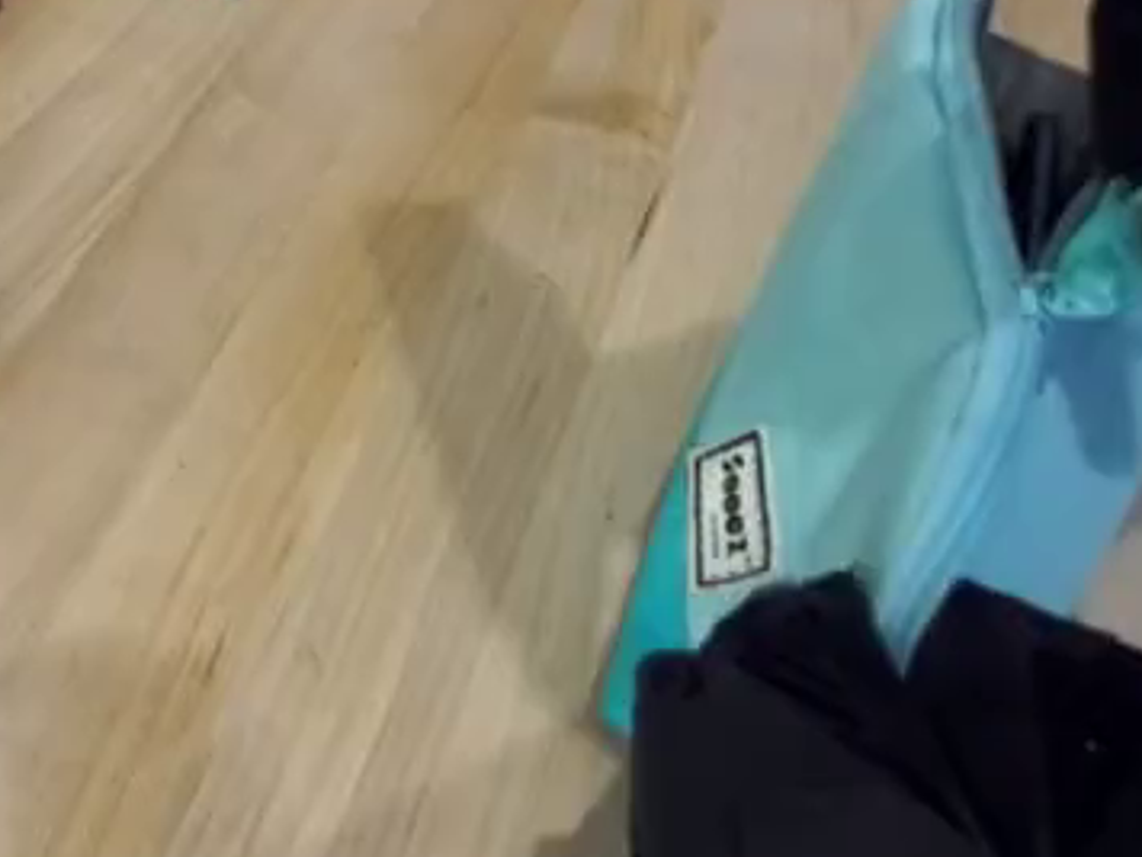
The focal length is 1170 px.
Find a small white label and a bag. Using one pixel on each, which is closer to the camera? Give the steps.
Small white label: at (726, 473), depth ~ 23.7 cm
Bag: at (931, 428), depth ~ 19.3 cm
Depths: 19.3 < 23.7
Closer: bag
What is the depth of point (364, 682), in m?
0.258
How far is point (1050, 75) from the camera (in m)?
0.318
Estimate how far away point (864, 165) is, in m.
0.226
